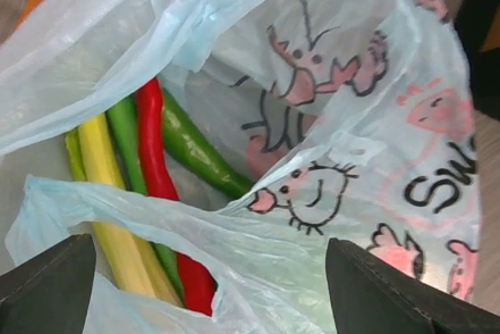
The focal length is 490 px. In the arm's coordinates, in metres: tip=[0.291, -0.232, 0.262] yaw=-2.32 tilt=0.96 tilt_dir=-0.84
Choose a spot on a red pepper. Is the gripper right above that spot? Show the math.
Red pepper: pixel (198, 289)
Going straight down, the gripper lands at: (182, 236)
Offset right in the picture ≈ 0.016 m
Offset up in the picture ≈ -0.036 m
Picture right, in the arm's axes = (cos(yaw), sin(yaw)) = (cos(-2.32), sin(-2.32)) = (-0.681, -0.732)
Picture up, in the arm's axes = (-sin(yaw), cos(yaw)) = (0.732, -0.681)
Move = offset right × picture right + offset up × picture up = 0.016 × (-0.681, -0.732) + (-0.036) × (0.732, -0.681) = (-0.037, 0.013) m
Goal = tip + move = (0.291, -0.232) + (-0.037, 0.013) = (0.254, -0.219) m
Length of the move = √((-0.037)² + 0.013²) = 0.039 m
Lined up (within 0.02 m)? 0.039 ≥ 0.02, so no
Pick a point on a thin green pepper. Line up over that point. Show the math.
Thin green pepper: pixel (188, 147)
Going straight down, the gripper lands at: (182, 236)
Offset right in the picture ≈ 0.011 m
Offset up in the picture ≈ 0.065 m
Picture right, in the arm's axes = (cos(yaw), sin(yaw)) = (cos(-2.32), sin(-2.32)) = (-0.681, -0.732)
Picture up, in the arm's axes = (-sin(yaw), cos(yaw)) = (0.732, -0.681)
Move = offset right × picture right + offset up × picture up = 0.011 × (-0.681, -0.732) + 0.065 × (0.732, -0.681) = (0.040, -0.052) m
Goal = tip + move = (0.291, -0.232) + (0.040, -0.052) = (0.331, -0.284) m
Length of the move = √(0.040² + (-0.052)²) = 0.066 m
Lined up already (within 0.02 m)? 0.066 ≥ 0.02, so no
